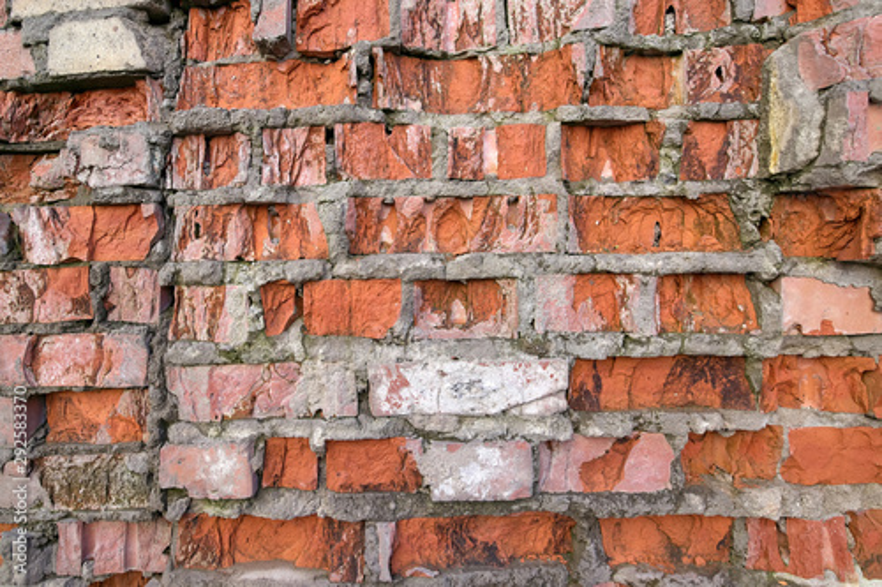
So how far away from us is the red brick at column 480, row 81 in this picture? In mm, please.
626 mm.

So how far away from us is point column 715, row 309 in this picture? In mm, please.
611 mm.

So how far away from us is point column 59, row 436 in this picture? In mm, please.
641 mm.

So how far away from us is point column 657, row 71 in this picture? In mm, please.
625 mm.

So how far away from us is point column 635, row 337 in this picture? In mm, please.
604 mm.

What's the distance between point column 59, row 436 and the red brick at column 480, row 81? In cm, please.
68 cm.

